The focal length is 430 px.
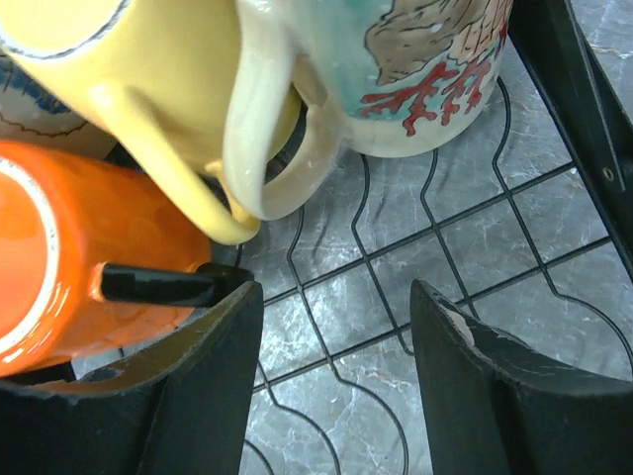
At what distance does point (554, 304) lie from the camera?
0.20m

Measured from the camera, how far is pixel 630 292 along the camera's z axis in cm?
19.4

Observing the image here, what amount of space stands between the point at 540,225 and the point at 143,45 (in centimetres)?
18.6

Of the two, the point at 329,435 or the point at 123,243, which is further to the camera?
the point at 329,435

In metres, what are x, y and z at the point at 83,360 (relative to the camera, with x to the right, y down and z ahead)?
(-0.128, 0.068, 0.242)

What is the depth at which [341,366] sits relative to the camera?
22.6 cm

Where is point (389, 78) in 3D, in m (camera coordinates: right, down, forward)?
(0.021, -0.046, 0.122)

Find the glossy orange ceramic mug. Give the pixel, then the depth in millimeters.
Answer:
(4, 267), 147 millimeters

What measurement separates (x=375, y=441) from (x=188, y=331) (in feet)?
0.52

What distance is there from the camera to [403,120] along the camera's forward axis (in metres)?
0.15

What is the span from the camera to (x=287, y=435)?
23.2cm

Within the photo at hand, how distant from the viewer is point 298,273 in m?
0.23

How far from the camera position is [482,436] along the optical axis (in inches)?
2.87

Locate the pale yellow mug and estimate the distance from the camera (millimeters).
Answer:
(132, 59), 124 millimeters

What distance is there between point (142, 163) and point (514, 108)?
0.18m

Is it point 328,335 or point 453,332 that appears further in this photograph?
point 328,335

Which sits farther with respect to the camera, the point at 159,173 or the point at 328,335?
the point at 328,335

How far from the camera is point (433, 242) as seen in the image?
218 mm
